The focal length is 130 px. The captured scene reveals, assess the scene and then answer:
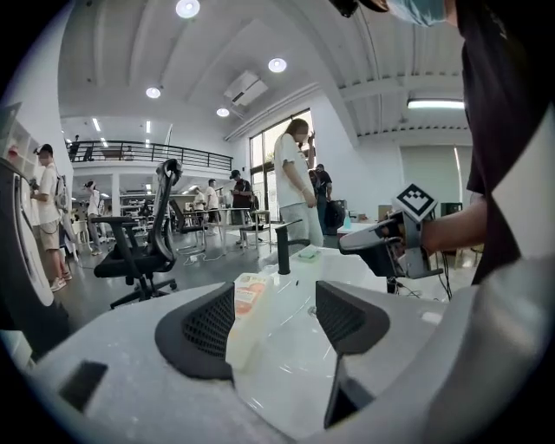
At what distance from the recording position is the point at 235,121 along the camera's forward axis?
5694 mm

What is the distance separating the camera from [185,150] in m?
4.621

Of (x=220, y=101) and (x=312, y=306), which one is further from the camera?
(x=220, y=101)

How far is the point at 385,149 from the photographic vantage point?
8.651 ft

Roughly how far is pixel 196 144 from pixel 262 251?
6.018 meters

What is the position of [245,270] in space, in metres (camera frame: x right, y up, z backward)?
(-0.385, -0.623, -1.470)

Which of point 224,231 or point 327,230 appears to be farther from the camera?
point 327,230

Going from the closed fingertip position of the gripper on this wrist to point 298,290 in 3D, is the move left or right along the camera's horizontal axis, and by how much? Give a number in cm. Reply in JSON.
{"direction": "right", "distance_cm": 6.5}

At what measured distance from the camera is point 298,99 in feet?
12.446

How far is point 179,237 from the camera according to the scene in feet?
10.913

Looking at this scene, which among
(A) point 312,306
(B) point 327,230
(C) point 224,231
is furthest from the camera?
(B) point 327,230

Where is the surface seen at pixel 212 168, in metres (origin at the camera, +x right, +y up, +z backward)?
(-3.071, 2.347, -5.576)

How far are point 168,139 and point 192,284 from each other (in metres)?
6.329

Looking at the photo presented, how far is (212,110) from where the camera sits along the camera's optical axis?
4.844 m

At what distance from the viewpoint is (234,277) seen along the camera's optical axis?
132.2cm

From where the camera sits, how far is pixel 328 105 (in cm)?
329.5

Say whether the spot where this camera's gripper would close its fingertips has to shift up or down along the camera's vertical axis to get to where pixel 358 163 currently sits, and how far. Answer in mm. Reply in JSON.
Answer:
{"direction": "up", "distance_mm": 1573}

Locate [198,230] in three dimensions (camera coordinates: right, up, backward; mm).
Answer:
(-1427, -209, -2121)

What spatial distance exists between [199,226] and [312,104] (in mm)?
5074

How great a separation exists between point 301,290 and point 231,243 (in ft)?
8.276

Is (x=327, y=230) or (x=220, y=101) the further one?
(x=220, y=101)

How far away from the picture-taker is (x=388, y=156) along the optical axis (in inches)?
103.80

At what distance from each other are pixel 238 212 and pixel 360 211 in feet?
10.188

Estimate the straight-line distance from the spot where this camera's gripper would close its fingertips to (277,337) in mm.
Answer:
344

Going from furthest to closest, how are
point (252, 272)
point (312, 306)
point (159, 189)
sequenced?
point (252, 272) → point (159, 189) → point (312, 306)

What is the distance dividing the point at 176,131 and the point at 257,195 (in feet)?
15.588

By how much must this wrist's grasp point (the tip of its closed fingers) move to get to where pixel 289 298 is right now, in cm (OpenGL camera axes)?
(2.8, -21.0, -28.0)
